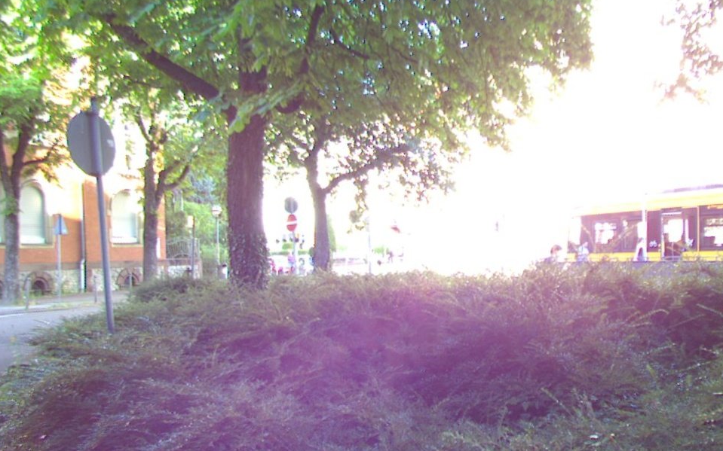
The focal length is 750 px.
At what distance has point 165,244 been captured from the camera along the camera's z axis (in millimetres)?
37578

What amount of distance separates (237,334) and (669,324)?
355 cm

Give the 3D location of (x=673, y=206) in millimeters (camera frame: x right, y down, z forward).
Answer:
(11412, -682, 26462)

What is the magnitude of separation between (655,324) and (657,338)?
0.19m

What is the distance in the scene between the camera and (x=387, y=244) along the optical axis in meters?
73.8

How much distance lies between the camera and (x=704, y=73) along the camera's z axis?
865 centimetres

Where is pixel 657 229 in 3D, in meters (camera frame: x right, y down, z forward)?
(11.15, 0.12, 27.21)

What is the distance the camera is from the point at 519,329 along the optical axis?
4.99m

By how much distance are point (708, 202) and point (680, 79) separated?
1881 centimetres

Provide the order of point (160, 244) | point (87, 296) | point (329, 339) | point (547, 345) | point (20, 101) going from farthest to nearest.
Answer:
point (160, 244)
point (87, 296)
point (20, 101)
point (329, 339)
point (547, 345)

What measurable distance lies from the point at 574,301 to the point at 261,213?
8711mm

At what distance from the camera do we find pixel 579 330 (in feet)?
16.8

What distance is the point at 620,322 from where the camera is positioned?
17.0 feet

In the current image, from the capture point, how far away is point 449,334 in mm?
5670

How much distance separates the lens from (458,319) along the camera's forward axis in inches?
236

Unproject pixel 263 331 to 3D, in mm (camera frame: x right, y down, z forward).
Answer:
(-676, 734, 5406)

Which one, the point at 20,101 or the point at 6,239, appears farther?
the point at 6,239

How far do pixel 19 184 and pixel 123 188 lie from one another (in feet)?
27.7

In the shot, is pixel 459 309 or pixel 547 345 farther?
pixel 459 309

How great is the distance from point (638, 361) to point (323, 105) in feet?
28.6

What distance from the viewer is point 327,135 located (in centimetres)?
1945

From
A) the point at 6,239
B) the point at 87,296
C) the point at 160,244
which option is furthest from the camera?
the point at 160,244

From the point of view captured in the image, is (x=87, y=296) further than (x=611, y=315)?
Yes
